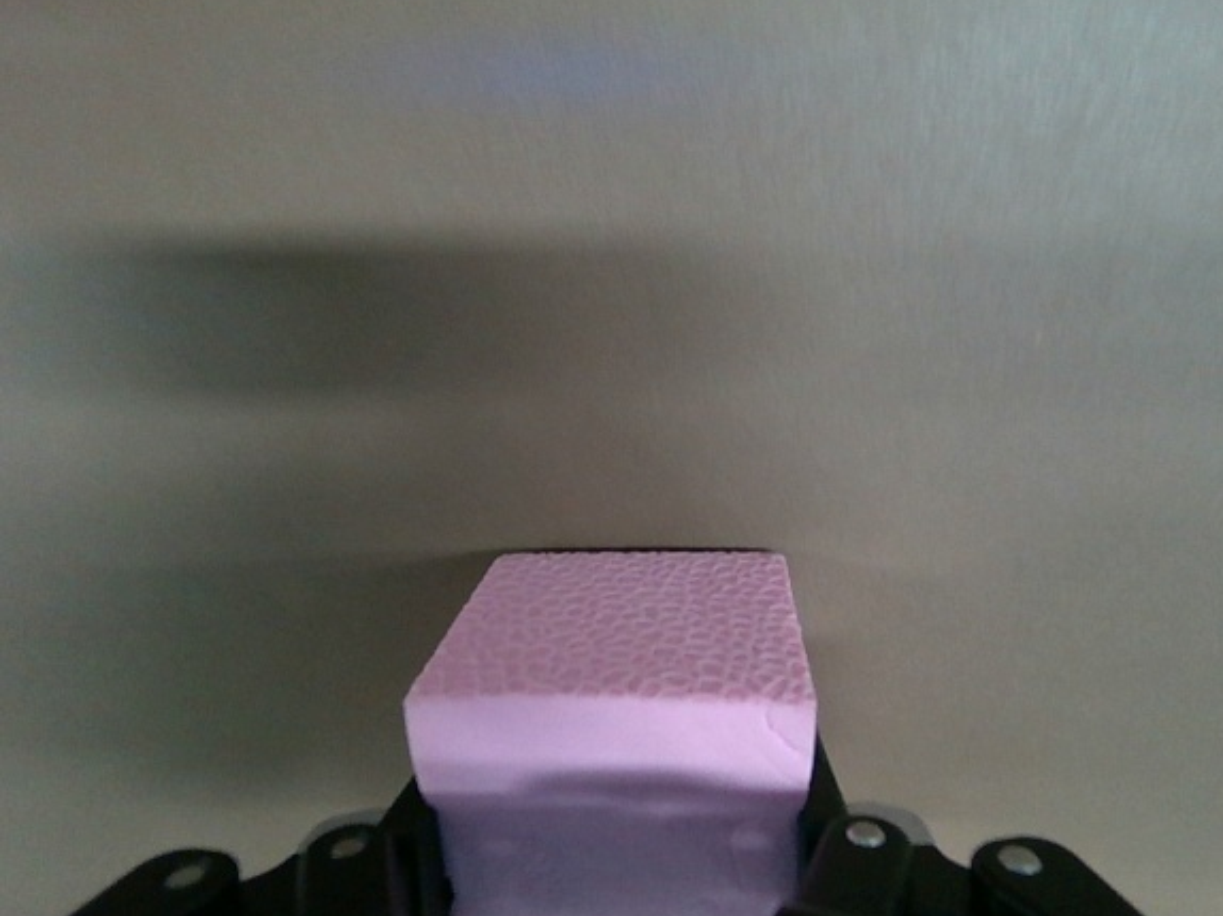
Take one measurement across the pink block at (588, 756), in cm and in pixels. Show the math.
True size ≈ 5.7 cm
Opposite edges: (412, 756), (812, 756)
Size in the image = 812 - 412 = 400 px
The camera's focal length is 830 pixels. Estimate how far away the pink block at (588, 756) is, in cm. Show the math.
Depth = focal length · true size / size in the image = 830 · 5.7 / 400 = 11.8 cm
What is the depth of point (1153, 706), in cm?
18.4
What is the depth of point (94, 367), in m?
0.166
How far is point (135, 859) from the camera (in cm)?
20.4
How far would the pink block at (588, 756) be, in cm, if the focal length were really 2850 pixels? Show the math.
Depth = focal length · true size / size in the image = 2850 · 5.7 / 400 = 40.6 cm
